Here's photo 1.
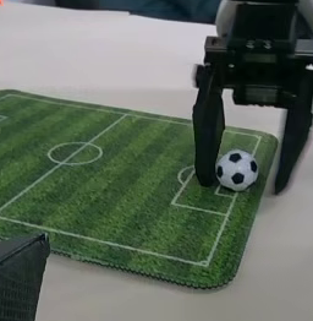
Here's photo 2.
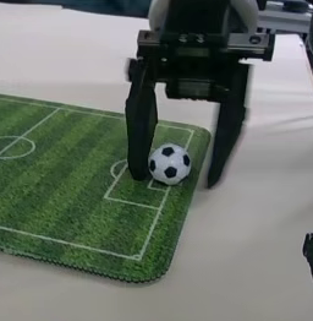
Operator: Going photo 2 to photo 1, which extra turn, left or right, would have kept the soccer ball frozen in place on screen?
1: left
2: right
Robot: 2
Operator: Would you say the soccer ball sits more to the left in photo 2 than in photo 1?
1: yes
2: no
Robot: 1
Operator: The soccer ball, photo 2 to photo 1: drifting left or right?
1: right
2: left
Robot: 1
